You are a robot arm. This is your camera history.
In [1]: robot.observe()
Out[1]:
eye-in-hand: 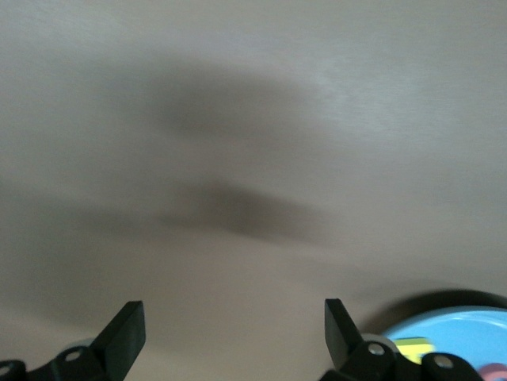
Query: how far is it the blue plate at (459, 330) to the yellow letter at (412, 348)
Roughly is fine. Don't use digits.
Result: Four centimetres
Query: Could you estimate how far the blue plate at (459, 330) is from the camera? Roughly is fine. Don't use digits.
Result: Twenty-five centimetres
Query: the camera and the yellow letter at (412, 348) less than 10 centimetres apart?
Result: No
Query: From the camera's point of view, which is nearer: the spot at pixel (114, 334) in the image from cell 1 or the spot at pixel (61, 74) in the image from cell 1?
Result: The spot at pixel (114, 334) in the image from cell 1
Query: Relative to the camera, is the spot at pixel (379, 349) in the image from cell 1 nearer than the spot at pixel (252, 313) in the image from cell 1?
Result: Yes
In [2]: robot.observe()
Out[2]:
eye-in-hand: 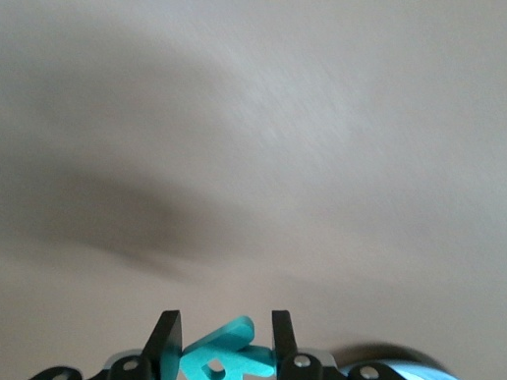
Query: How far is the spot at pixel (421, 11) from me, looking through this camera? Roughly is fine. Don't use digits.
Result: Twenty-three centimetres
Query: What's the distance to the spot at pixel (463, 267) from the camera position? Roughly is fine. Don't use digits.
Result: Twenty-eight centimetres
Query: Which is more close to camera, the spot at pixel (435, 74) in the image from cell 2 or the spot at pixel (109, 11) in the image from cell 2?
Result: The spot at pixel (109, 11) in the image from cell 2
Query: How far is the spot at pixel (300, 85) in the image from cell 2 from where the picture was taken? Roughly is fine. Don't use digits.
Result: Twenty-three centimetres
